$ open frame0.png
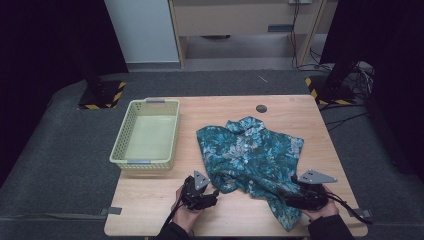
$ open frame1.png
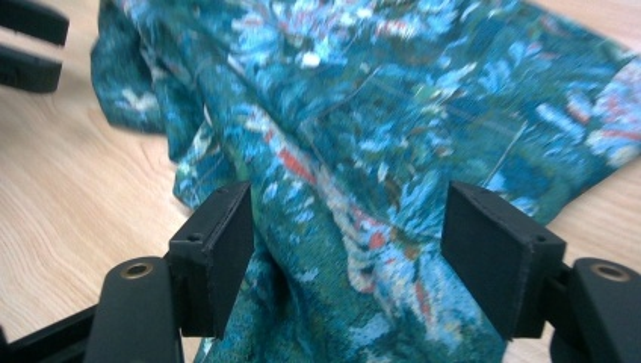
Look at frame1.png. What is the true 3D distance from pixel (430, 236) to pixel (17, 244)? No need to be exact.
around 223 millimeters

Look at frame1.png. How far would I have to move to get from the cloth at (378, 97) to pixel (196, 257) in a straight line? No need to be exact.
around 180 millimeters

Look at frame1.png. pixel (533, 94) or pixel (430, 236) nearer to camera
pixel (430, 236)

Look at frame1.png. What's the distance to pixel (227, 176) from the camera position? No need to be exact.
around 177 millimeters

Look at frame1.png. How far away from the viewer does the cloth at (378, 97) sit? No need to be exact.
around 219 millimeters

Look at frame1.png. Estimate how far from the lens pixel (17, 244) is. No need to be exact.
around 180 millimeters

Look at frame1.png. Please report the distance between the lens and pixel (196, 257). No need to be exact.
around 67 millimeters

